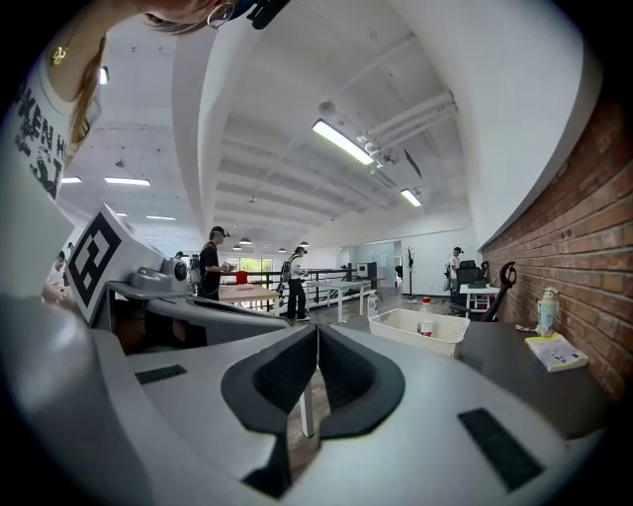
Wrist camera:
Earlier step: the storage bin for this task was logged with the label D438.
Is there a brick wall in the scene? Yes, on the right side.
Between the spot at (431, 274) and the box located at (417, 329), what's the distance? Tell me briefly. Just about 491 centimeters.
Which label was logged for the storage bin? The storage bin was logged with the label D438.
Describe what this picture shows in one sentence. A wide-angle view from a gripper shows a dark table with a pale basket, a bottle and a booklet beside a brick wall, with people standing in a large white-ceilinged room behind it.
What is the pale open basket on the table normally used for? Holding or carrying small items.
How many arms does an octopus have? Eight arms.
